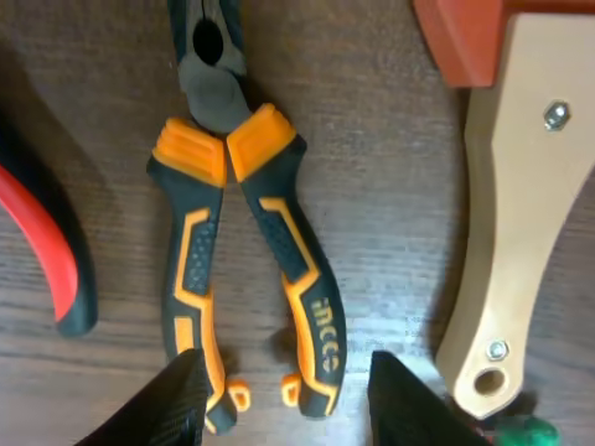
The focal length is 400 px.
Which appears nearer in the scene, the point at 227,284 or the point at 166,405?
the point at 166,405

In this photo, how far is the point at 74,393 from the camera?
14.5 centimetres

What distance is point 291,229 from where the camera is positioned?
11.1 centimetres

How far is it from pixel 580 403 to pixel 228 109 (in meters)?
0.183

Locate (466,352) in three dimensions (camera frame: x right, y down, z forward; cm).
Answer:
(5.6, 4.3, 13.6)

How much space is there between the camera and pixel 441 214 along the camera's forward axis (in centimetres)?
13.5

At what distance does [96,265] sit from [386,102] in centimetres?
10.6

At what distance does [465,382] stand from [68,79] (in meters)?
0.158

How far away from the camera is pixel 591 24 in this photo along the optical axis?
0.102m

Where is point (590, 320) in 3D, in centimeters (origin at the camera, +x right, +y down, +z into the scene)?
(11.1, 3.7, 15.6)

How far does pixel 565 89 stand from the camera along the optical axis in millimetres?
107

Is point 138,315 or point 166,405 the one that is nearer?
point 166,405

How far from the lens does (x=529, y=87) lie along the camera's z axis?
10.6 cm

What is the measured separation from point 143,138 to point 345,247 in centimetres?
7.2

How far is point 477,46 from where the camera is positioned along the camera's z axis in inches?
4.11

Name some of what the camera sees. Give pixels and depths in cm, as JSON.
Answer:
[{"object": "orange-and-black pliers", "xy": [196, 257], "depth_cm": 11.1}, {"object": "wooden-handled scraper", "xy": [522, 209], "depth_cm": 11.8}]

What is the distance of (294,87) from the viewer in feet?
0.384

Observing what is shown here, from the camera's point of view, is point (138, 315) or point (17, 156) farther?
point (138, 315)
